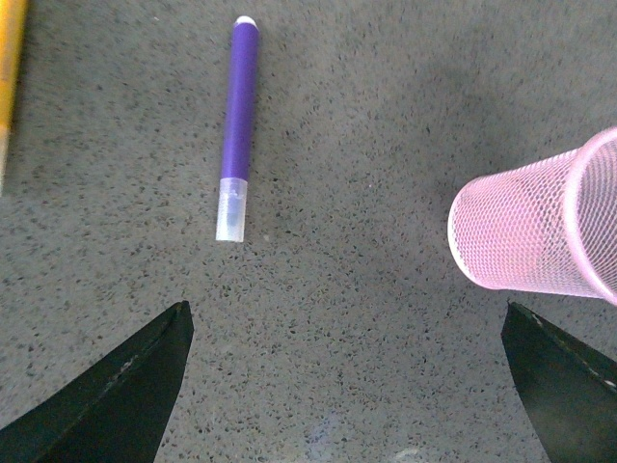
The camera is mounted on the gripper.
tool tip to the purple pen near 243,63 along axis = 17 centimeters
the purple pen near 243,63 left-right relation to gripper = left
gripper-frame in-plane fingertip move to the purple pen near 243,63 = 5 centimeters left and 5 centimeters up
